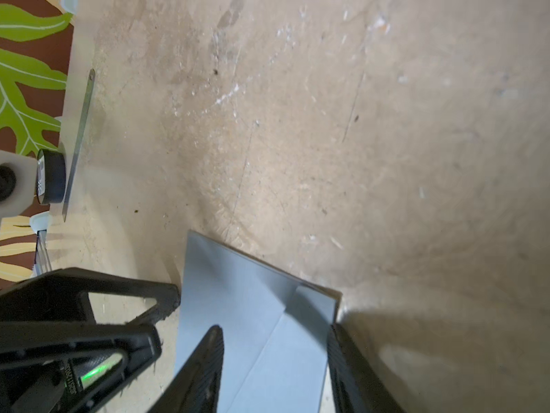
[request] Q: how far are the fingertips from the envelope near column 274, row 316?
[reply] 2.1 centimetres
